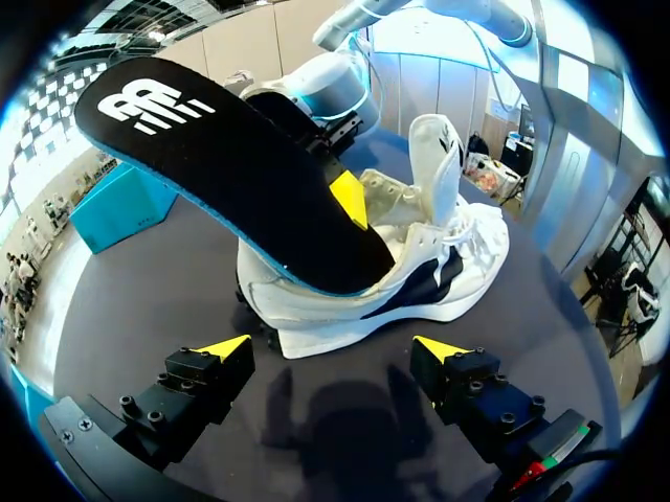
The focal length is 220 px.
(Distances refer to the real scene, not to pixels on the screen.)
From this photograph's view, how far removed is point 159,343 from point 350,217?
25.6 cm

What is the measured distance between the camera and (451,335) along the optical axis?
0.595 feet

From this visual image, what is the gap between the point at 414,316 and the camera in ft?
0.61

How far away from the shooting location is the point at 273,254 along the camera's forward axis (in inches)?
3.42

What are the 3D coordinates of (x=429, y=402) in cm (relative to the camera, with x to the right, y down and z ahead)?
(8.1, 12.2, 14.3)

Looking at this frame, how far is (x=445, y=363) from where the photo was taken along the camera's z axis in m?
0.07

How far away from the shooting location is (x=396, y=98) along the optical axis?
1716 mm

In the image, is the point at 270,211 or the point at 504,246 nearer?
the point at 270,211

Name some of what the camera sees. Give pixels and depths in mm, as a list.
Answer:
- shoe (419, 263): 141 mm

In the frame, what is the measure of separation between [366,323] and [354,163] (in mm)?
369

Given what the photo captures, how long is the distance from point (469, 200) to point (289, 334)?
360mm

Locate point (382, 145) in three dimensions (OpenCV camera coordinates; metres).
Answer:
(0.129, -0.289, 0.517)

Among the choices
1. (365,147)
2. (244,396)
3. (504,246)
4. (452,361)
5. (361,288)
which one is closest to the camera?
(452,361)

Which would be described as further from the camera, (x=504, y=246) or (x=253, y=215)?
(x=504, y=246)

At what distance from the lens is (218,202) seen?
0.228ft

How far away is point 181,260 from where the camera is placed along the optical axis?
279 mm

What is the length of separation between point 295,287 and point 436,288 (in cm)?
10.9

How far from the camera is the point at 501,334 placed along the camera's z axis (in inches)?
6.71
